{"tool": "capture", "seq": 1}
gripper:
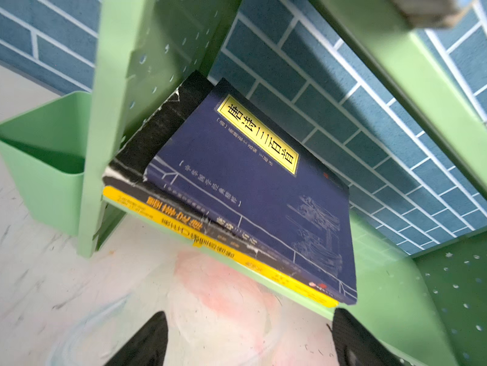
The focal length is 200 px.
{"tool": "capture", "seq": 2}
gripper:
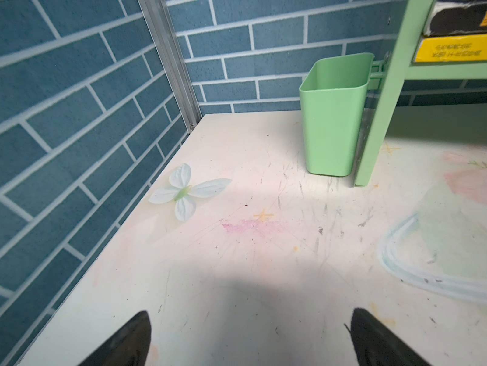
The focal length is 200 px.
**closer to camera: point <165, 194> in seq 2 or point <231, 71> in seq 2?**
point <165, 194> in seq 2

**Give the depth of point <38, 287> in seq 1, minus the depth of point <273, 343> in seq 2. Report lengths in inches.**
1.4 in

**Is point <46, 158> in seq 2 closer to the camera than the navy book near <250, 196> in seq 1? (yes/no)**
no

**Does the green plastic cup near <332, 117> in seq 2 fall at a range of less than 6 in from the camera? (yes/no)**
no

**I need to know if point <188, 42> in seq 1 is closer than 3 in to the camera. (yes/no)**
no

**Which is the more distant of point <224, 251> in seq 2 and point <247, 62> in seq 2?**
point <247, 62> in seq 2

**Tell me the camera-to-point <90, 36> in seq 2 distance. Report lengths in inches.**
11.8 in

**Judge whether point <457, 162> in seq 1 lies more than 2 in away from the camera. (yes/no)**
yes

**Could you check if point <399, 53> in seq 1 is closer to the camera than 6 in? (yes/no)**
yes

